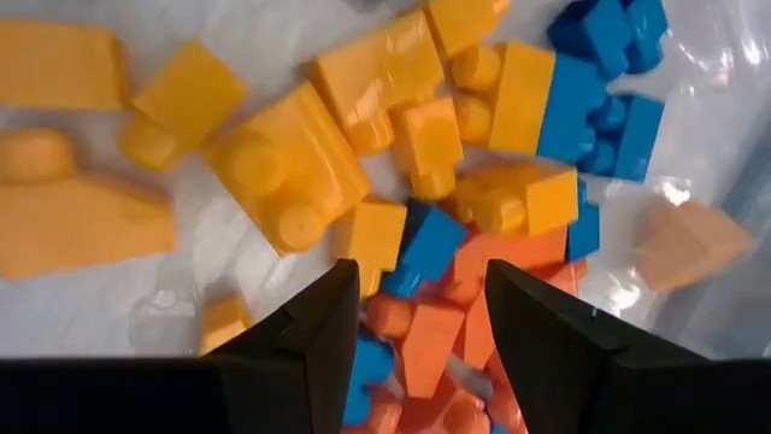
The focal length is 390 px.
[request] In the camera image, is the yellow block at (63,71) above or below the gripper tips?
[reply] Above.
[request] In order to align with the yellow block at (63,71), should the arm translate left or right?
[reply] Left.
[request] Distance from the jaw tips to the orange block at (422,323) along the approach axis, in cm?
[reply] 11.1 cm.
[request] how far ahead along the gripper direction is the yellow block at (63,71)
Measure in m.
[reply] 0.061 m.
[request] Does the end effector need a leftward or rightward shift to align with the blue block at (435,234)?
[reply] Right.
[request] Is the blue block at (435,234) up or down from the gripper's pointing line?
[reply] Down.
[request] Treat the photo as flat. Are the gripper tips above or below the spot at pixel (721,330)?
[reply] Above.
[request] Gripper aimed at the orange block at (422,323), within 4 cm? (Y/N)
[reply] N.
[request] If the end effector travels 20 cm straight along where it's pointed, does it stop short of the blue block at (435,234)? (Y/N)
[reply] N.
